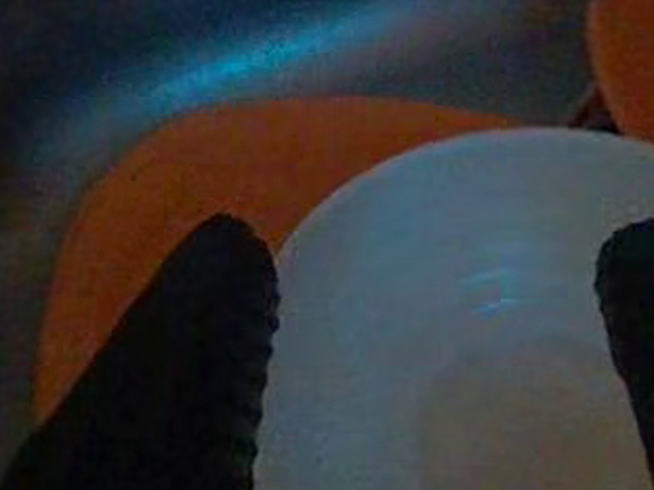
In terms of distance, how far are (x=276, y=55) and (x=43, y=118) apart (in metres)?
0.092

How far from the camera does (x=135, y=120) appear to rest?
0.331 metres

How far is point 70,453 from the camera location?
0.069m

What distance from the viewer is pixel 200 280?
0.294ft

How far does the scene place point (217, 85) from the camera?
1.109 feet

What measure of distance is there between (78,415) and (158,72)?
276 millimetres

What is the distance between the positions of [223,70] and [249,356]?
0.865ft

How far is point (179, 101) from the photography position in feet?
1.099

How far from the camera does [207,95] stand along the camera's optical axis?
0.337 metres

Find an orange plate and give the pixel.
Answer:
[190, 188]

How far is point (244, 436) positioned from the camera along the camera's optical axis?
89 mm

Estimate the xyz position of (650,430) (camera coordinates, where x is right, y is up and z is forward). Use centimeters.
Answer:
(3.4, -2.0, 9.0)

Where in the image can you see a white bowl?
(577,409)

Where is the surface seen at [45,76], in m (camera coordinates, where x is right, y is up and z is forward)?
(-0.102, 0.061, 0.313)

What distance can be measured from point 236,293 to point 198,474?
2.1 cm

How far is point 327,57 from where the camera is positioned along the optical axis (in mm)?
344
